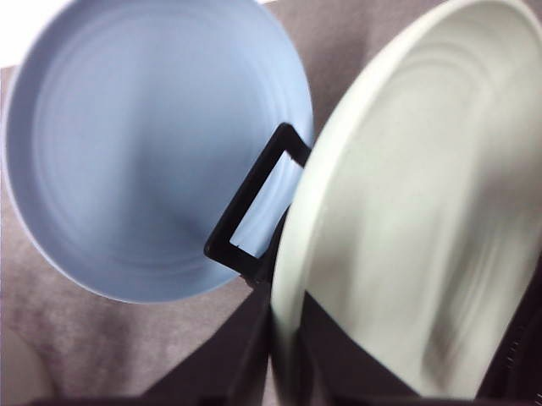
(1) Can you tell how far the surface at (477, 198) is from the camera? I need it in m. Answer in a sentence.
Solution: The surface at (477, 198) is at a depth of 0.201 meters.
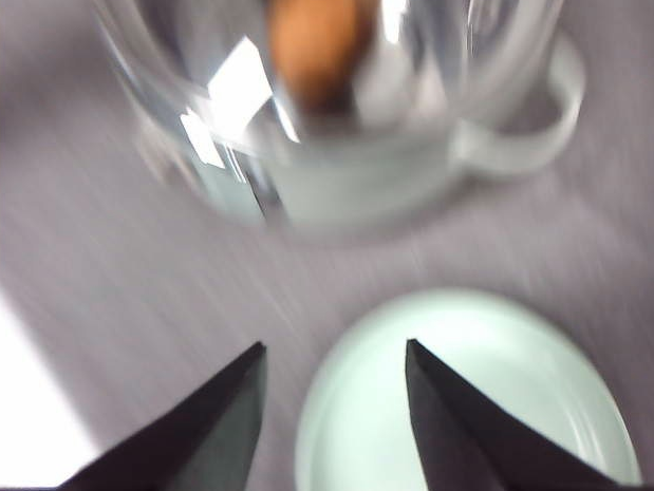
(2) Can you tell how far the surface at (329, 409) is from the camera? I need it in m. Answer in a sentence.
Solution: The surface at (329, 409) is at a depth of 0.304 meters.
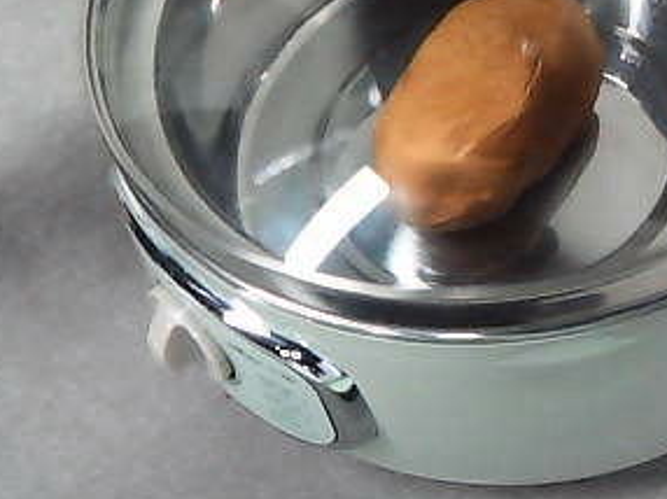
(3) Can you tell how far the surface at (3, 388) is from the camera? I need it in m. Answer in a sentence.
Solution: The surface at (3, 388) is at a depth of 0.442 meters.
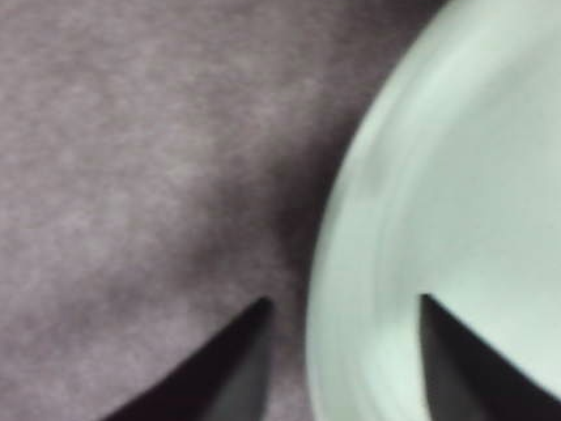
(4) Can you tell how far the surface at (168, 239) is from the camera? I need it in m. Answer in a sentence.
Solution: The surface at (168, 239) is at a depth of 0.140 meters.
